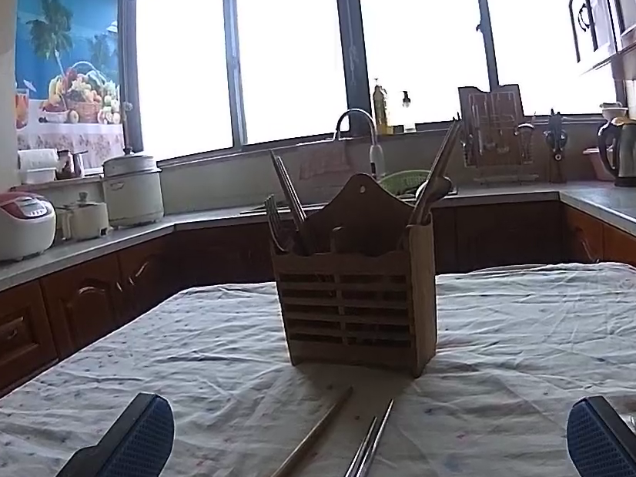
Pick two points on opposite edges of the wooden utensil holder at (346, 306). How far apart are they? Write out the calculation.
Actual size ~ 15.7 cm
Opposite edges: (284, 324), (435, 296)
Size in the image = sqrt((435 - 284)**2 + (324 - 296)**2) = 154 px
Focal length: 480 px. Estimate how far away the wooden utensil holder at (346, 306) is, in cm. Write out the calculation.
Depth = focal length * actual size / size in the image = 480 * 15.7 / 154 = 48.9 cm
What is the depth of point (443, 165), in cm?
44.1
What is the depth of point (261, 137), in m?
2.43
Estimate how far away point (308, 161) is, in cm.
217.2
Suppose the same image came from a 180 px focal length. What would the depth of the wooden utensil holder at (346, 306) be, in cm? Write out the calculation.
Depth = focal length * actual size / size in the image = 180 * 15.7 / 154 = 18.4 cm
